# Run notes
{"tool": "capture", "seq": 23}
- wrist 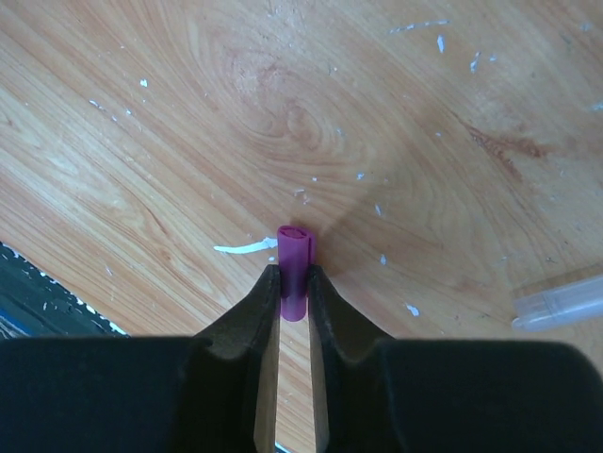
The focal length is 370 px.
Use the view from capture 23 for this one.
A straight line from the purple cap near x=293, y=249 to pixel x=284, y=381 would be 3.6 in long.
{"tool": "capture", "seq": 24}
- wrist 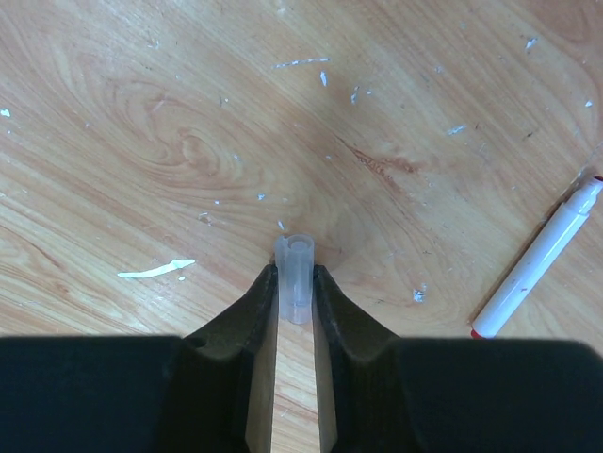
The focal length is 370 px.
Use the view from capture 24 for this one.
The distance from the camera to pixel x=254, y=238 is 5.6 in.
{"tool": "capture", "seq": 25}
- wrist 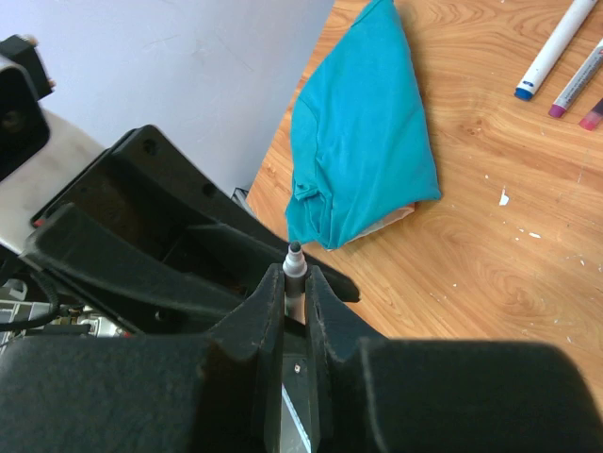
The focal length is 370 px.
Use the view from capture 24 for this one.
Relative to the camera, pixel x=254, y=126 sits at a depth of 4.6 in.
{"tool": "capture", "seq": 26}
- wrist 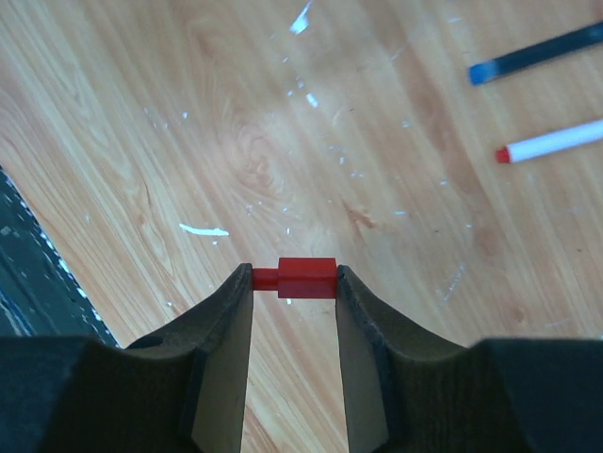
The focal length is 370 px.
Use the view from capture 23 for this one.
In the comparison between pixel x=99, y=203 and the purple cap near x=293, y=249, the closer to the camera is the purple cap near x=293, y=249.
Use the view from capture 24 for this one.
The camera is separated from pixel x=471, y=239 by 5.6 in.
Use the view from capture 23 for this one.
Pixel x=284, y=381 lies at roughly 7.5 in from the camera.
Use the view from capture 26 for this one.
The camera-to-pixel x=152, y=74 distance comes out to 8.7 in.
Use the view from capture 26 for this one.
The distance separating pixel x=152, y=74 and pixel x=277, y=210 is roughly 4.4 in.
